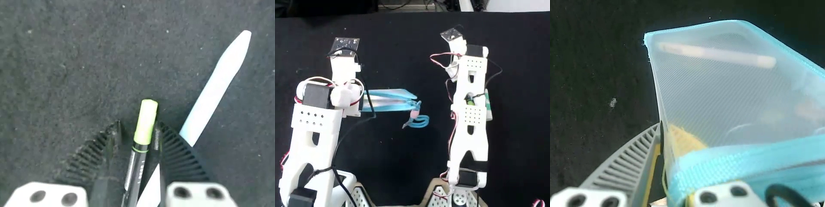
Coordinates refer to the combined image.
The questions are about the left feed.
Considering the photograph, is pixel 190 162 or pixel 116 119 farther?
pixel 116 119

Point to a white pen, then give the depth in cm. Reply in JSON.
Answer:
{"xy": [217, 82], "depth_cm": 10.8}

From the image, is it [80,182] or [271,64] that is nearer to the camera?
[80,182]

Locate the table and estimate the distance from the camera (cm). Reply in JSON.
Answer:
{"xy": [65, 51], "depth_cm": 10.4}

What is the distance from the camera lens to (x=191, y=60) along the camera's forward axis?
109 millimetres

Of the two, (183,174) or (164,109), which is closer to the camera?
(183,174)

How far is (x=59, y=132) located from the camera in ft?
0.392

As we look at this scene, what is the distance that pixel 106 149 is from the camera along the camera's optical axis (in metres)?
0.102

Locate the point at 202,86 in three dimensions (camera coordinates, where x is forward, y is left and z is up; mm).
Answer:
(114, -39, 9)

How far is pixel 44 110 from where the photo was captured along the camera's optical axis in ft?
0.376

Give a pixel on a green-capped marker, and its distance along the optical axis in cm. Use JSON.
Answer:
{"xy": [145, 119], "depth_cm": 11.4}

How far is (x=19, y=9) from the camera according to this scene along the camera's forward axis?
0.097 metres

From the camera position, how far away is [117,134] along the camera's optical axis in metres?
0.113

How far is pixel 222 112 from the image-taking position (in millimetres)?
120

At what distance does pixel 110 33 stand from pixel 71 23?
2.0 cm

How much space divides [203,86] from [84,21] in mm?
74

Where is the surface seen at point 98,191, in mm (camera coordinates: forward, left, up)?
(89, 17, -41)

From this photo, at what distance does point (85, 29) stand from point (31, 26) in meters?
0.027

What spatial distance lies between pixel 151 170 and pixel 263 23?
108 mm

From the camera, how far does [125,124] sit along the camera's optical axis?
0.120 meters
